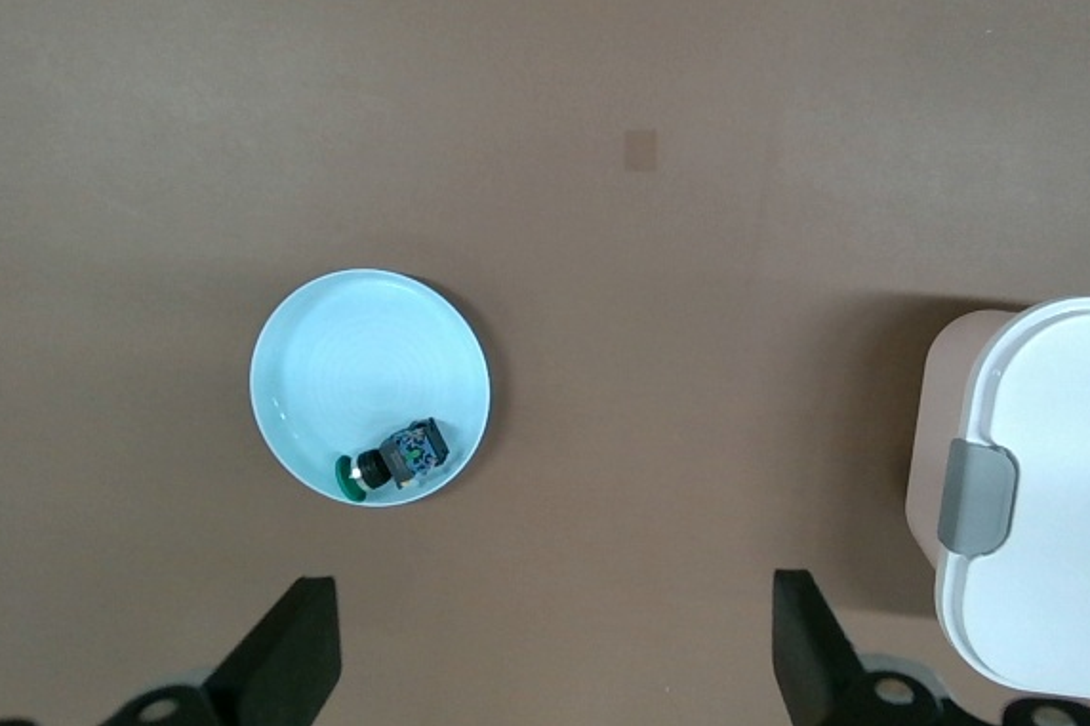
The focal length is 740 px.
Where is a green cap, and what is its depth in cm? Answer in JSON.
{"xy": [393, 458], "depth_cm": 55.4}
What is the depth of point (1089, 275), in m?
0.548
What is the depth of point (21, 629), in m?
0.620
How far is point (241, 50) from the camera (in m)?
0.551
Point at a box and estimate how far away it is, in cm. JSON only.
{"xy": [1077, 494], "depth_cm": 41.4}
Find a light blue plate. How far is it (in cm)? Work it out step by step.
Position in the image: (353, 353)
Opposite edges: (283, 301), (457, 475)
Size in the image = sqrt((457 - 283)^2 + (475 - 301)^2) = 246 px
Actual size: about 18.7 cm
Depth = focal length * actual size / size in the image = 740 * 18.7 / 246 = 56.3 cm
